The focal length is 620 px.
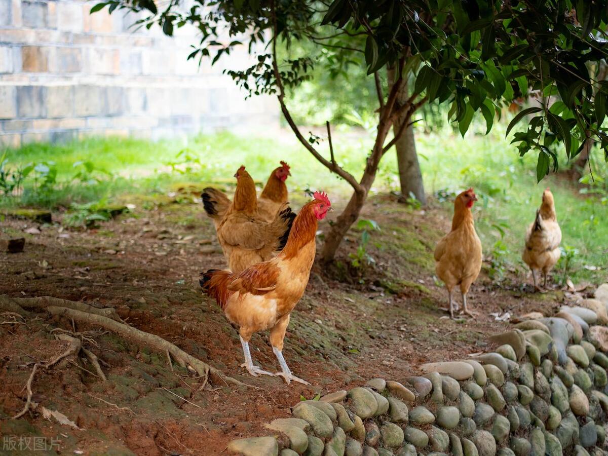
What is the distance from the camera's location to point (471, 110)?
319cm

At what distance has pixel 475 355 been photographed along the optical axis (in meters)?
5.24

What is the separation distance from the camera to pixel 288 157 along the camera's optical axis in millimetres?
11820

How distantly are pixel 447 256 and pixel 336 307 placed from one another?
1269 millimetres

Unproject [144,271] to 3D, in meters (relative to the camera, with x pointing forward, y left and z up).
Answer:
(5.64, 1.45, -0.40)

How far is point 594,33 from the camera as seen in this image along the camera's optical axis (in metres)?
3.24

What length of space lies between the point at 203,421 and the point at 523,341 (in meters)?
3.25

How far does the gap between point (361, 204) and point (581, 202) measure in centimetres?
632

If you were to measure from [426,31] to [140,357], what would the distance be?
2474 mm

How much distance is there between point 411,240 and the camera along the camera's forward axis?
7758 millimetres

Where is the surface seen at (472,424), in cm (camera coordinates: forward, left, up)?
(468, -127, -147)

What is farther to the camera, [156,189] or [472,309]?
[156,189]

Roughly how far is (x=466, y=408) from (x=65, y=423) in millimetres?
2915

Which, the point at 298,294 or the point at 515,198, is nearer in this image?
the point at 298,294

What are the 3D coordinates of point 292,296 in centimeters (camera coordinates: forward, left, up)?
(387, 7, -43)

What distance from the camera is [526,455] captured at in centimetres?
505

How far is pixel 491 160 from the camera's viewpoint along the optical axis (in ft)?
39.3

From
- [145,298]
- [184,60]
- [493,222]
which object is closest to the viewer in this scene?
[145,298]

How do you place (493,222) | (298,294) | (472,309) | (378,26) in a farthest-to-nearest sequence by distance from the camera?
(493,222) > (472,309) > (298,294) > (378,26)

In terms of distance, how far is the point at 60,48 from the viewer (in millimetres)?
10195

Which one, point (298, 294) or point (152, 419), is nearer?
point (152, 419)

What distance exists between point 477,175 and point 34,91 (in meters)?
7.41

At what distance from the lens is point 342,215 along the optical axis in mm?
6277
